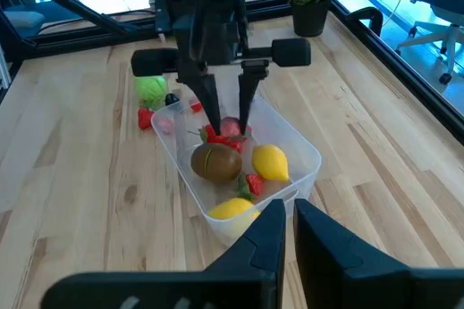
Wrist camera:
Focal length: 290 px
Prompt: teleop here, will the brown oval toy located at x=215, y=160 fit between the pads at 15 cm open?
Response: yes

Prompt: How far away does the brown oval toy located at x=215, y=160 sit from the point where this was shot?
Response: around 35.5 cm

